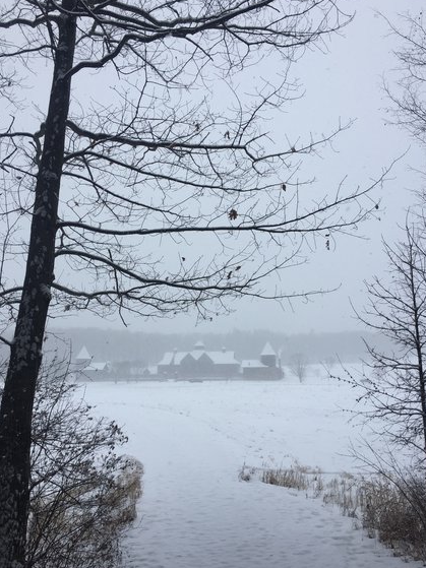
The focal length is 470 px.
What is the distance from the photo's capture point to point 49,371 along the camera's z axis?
5806 millimetres

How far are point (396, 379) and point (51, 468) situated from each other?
5.39 meters

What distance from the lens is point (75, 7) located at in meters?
4.39

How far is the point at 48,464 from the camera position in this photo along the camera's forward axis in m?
5.15

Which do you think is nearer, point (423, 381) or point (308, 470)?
point (423, 381)

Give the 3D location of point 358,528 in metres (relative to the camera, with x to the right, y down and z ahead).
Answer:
(2.33, 3.93, 7.44)

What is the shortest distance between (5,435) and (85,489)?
2.56 metres

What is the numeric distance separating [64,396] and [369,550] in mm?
4686

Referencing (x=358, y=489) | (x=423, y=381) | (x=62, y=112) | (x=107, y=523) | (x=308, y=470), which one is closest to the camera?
(x=62, y=112)

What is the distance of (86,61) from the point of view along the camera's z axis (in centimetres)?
436

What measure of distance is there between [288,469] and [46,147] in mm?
13734

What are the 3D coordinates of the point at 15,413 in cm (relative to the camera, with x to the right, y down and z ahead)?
(-161, 105, 378)

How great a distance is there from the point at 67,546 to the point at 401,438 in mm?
4899

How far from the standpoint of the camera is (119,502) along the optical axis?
7733 millimetres

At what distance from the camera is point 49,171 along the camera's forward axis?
14.2 feet

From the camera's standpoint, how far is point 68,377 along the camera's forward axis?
6.84 metres

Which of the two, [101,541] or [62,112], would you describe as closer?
[62,112]

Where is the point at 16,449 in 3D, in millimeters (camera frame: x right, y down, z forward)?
(-1583, 1337, 3736)

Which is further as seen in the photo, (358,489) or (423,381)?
(358,489)

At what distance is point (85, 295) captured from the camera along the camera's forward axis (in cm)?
487

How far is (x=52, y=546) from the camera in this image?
4.59 m

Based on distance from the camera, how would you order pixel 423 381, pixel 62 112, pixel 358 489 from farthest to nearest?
pixel 358 489 > pixel 423 381 > pixel 62 112

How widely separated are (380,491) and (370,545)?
1.88m
